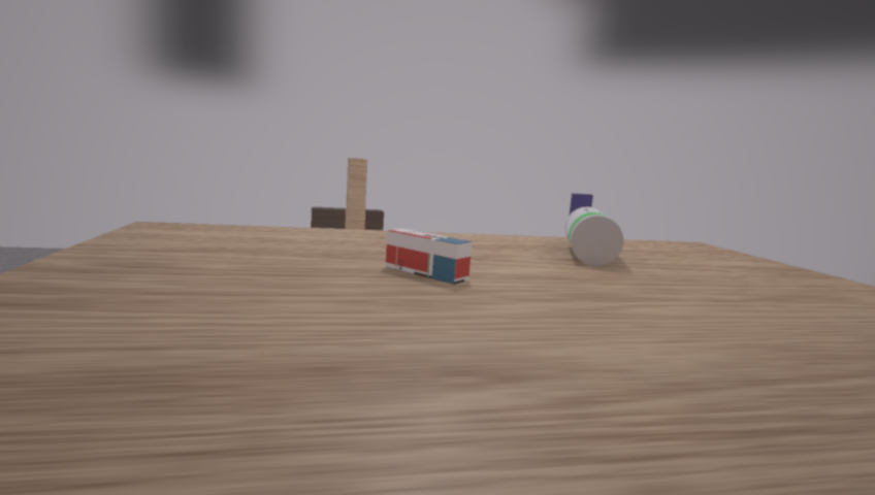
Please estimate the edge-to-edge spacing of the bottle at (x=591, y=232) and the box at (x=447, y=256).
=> Roughly 16.2 centimetres
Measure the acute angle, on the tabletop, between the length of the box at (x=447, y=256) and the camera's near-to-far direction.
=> Roughly 53 deg
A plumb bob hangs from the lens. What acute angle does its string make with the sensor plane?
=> Roughly 10 deg
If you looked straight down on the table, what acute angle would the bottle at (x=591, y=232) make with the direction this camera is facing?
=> Roughly 10 deg
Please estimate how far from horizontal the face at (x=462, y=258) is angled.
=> Roughly 90 deg
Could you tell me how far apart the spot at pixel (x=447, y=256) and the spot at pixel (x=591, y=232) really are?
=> Roughly 19.9 centimetres
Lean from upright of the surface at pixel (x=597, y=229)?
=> Roughly 0 deg
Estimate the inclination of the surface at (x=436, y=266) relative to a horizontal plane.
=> Roughly 90 deg
